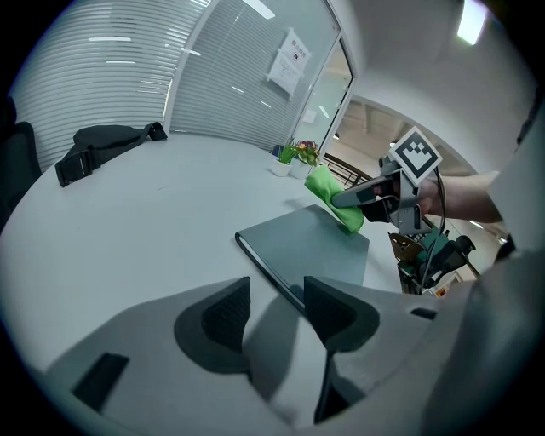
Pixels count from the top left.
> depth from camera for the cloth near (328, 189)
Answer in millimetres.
221 millimetres
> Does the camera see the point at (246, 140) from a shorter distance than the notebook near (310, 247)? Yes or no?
no
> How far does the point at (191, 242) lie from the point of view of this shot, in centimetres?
11.8 centimetres
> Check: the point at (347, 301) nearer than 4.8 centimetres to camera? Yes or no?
no
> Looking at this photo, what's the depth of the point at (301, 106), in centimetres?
101.2 centimetres
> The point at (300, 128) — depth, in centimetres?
128.6 centimetres
